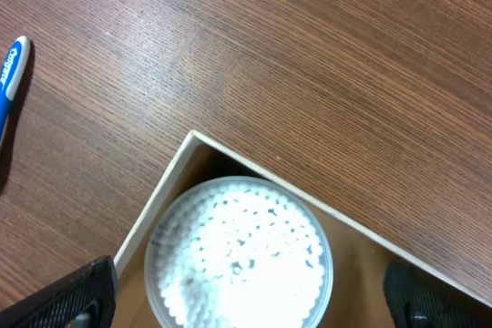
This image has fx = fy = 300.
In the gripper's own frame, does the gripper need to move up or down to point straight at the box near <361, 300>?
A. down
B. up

A

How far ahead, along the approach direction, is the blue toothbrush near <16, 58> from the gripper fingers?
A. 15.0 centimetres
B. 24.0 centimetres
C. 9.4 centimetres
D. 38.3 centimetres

A

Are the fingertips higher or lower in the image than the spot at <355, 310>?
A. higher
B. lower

A

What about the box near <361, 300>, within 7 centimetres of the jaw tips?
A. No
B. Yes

A

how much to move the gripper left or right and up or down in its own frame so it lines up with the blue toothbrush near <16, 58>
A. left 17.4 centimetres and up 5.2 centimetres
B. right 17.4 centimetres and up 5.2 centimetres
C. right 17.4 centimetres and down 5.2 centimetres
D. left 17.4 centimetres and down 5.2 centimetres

A

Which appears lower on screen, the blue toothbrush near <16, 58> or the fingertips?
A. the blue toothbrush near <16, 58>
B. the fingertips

B

